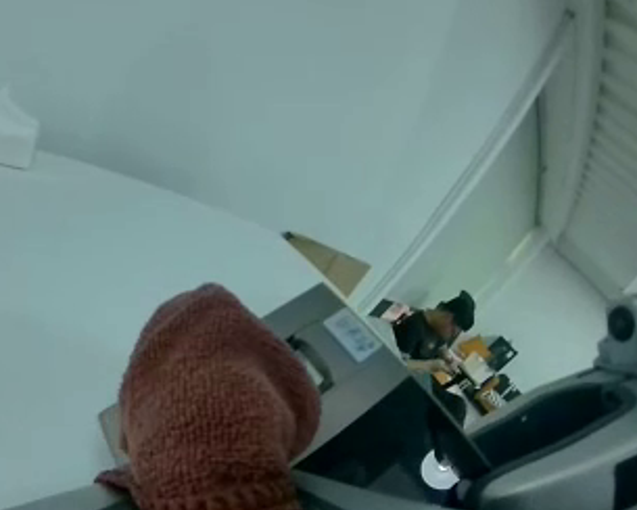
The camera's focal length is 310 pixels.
From where the camera sits, does pixel 168,462 lie nearer than pixel 287,314?
yep

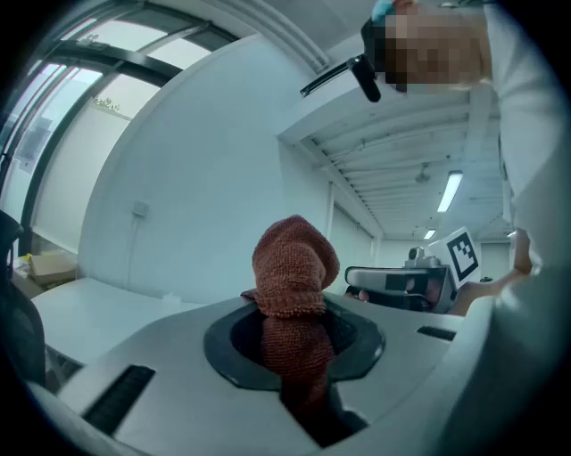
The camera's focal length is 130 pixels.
From where the camera sits, does pixel 236,282 lie nearer than pixel 284,135?
yep

